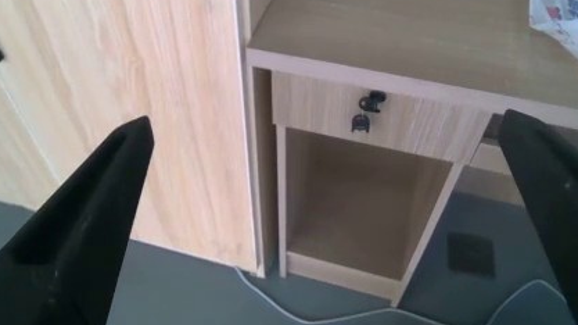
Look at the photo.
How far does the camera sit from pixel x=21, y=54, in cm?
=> 65.9cm
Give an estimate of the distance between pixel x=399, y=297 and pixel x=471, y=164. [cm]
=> 45.6cm
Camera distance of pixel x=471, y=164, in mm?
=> 619mm
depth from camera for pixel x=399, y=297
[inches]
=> 38.5in
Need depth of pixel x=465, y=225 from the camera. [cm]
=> 114.4cm
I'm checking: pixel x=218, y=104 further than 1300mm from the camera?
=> no
